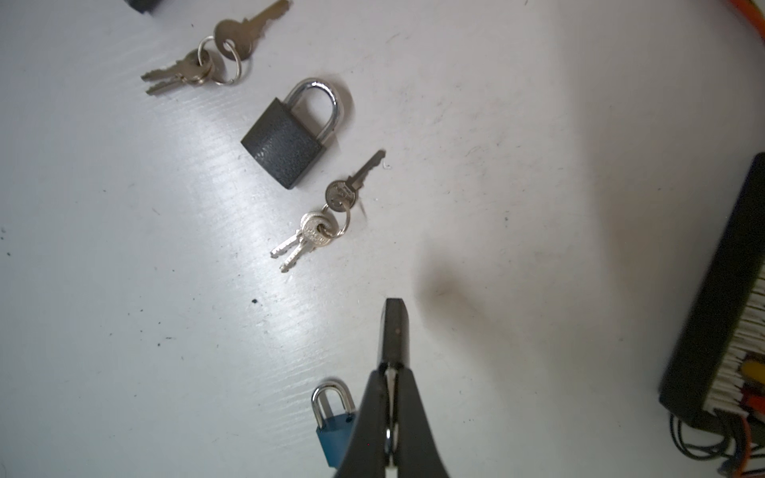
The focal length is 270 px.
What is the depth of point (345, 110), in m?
0.140
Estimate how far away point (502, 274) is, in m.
0.152
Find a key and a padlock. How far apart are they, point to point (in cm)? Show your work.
Key: at (243, 32), depth ≈ 13.1 cm
Padlock: at (280, 142), depth ≈ 13.1 cm
Gap across the image ≈ 5.4 cm
Depth gap = 13.1 - 13.1 = 0.0 cm
Total distance = √(gap across the image² + depth gap²) = √(5.4² + 0.0²) = 5.4 cm
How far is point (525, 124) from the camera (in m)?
0.139
